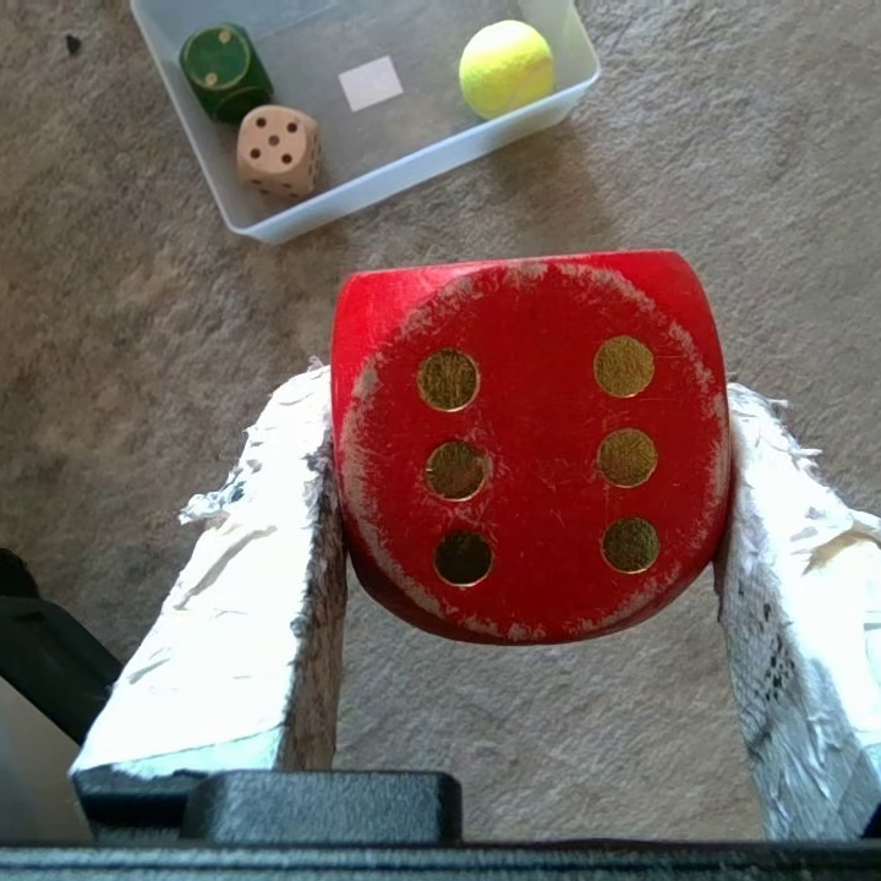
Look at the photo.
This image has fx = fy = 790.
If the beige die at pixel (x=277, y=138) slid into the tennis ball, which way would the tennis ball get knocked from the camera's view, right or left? Right.
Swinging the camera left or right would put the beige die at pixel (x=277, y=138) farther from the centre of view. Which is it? Right.
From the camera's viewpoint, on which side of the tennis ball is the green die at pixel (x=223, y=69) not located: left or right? Right.
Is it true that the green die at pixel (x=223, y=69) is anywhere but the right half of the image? Yes.
